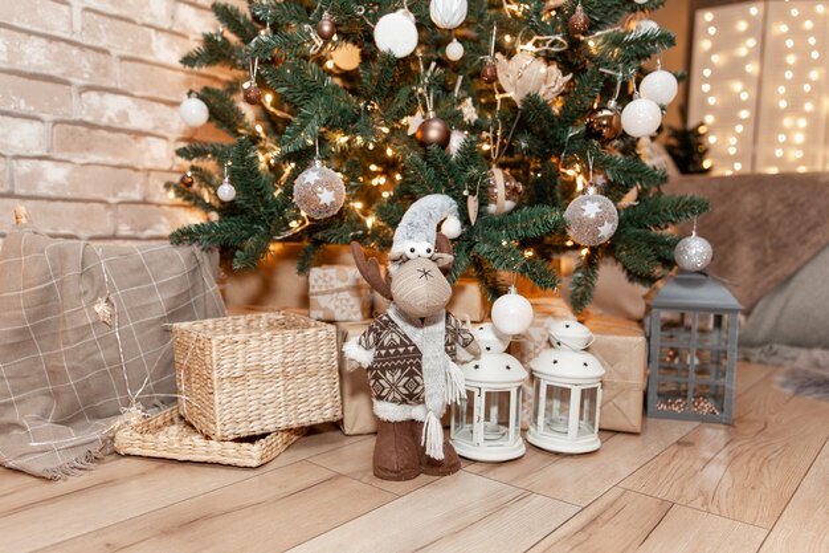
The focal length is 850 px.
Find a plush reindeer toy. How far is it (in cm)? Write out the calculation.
Location: (415, 345)
Edges: (409, 478), (420, 199)
Size in pixels = √((420 - 409)² + (478 - 199)²) = 279 px
Physical size ≈ 41.9 cm
Depth = focal length · physical size / size in pixels = 850 · 41.9 / 279 = 127.7 cm
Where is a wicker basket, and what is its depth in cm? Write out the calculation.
Location: (197, 446)
Edges: (115, 436), (295, 440)
Size in pixels = √((295 - 115)² + (440 - 436)²) = 180 px
Physical size ≈ 28.0 cm
Depth = focal length · physical size / size in pixels = 850 · 28.0 / 180 = 132.2 cm
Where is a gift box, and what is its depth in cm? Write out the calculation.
Location: (620, 371)
Edges: (615, 318), (627, 431)
Size in pixels = √((627 - 615)² + (431 - 318)²) = 114 px
Physical size ≈ 19.9 cm
Depth = focal length · physical size / size in pixels = 850 · 19.9 / 114 = 148.4 cm
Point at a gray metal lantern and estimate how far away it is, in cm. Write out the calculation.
Location: (693, 349)
Edges: (691, 419), (695, 273)
Size in pixels = √((695 - 691)² + (419 - 273)²) = 146 px
Physical size ≈ 27.2 cm
Depth = focal length · physical size / size in pixels = 850 · 27.2 / 146 = 158.4 cm
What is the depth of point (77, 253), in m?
1.39
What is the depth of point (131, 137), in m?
1.75
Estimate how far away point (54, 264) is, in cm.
137.3
